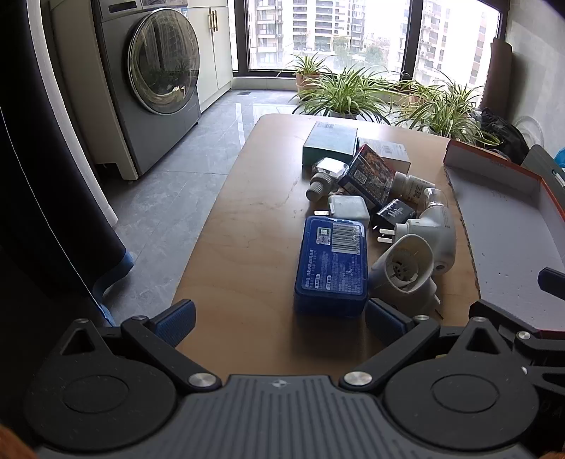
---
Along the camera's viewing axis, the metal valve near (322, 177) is twenty-nine centimetres out.
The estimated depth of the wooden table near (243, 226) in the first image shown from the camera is twenty-eight centimetres.
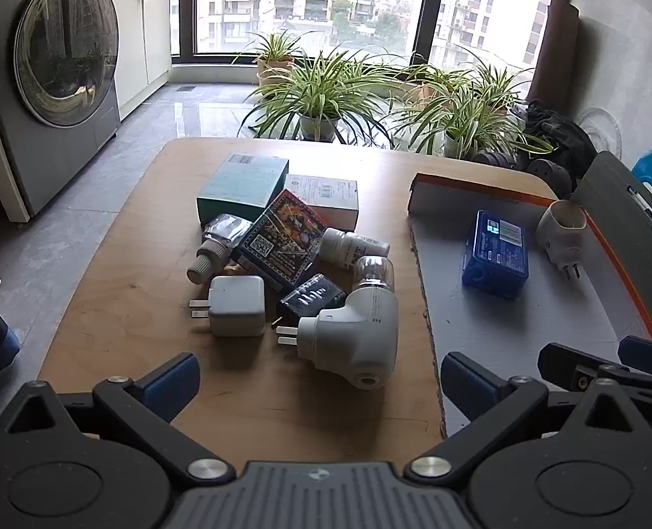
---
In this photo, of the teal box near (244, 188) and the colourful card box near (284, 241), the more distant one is the teal box.
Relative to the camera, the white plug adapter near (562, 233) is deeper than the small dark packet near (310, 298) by six centimetres.
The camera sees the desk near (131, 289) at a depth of twenty-nine centimetres.
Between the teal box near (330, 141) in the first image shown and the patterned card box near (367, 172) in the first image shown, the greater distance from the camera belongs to the teal box.
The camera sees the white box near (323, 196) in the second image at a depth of thirty-six centimetres.
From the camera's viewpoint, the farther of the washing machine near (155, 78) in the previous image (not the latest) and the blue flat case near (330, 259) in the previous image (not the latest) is the washing machine.
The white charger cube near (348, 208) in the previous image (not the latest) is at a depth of twenty-six centimetres.
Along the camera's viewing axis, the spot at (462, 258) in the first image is twenty-five centimetres out.
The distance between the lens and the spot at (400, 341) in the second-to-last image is eight centimetres.
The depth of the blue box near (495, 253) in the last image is thirty-one centimetres.
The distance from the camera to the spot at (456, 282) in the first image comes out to twenty-three centimetres.
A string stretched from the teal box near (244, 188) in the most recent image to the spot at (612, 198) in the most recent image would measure eighty-seven centimetres.
